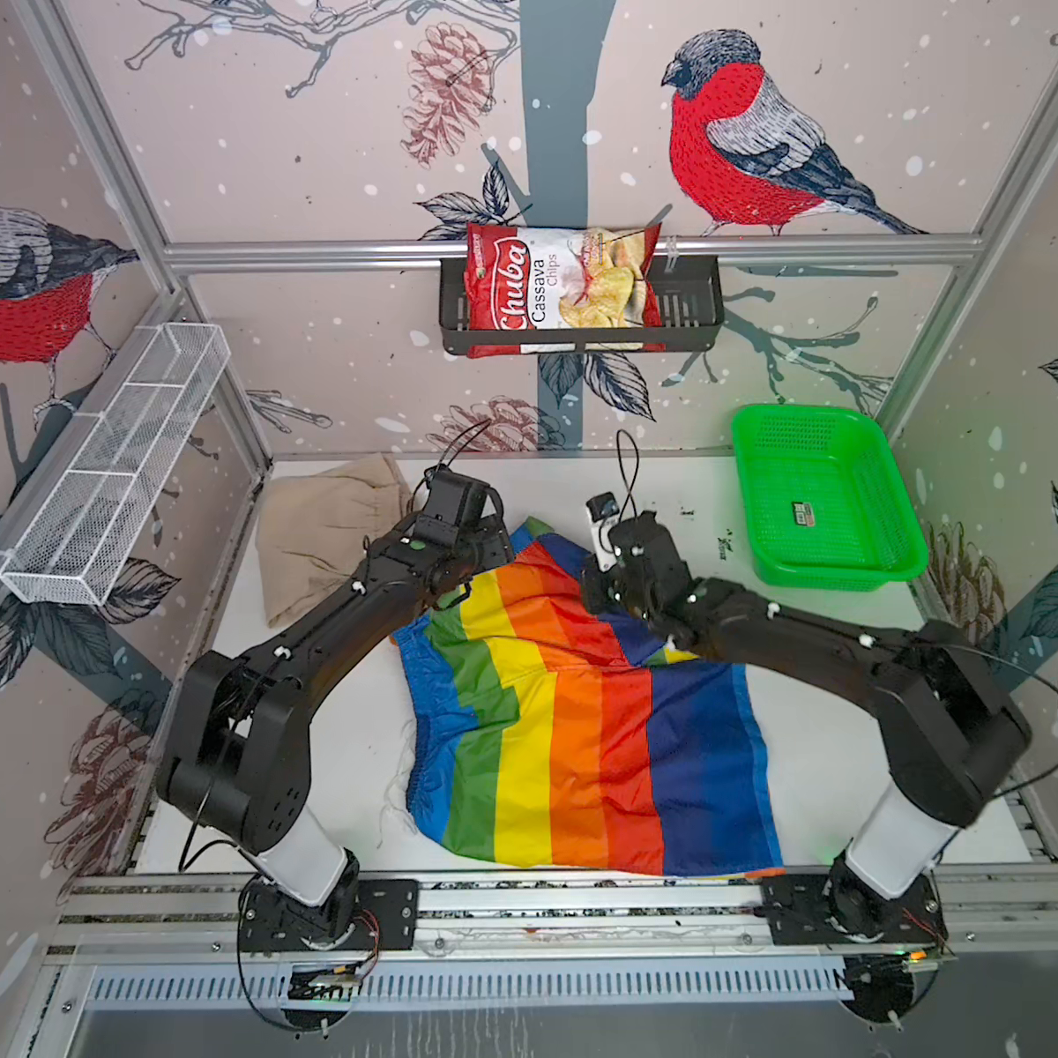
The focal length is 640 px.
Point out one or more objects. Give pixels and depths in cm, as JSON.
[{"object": "beige drawstring shorts", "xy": [331, 510], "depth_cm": 111.3}, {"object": "aluminium mounting rail", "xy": [678, 915], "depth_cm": 75.6}]
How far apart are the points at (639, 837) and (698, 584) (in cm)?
32.5
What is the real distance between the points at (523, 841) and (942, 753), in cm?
48.8
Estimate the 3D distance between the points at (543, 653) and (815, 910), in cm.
44.2
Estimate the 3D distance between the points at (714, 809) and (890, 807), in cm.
28.7
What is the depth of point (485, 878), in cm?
77.3
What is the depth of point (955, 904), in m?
0.761
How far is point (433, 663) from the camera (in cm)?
92.1
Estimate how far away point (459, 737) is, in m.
0.832
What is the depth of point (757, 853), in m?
0.777
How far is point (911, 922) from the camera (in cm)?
73.4
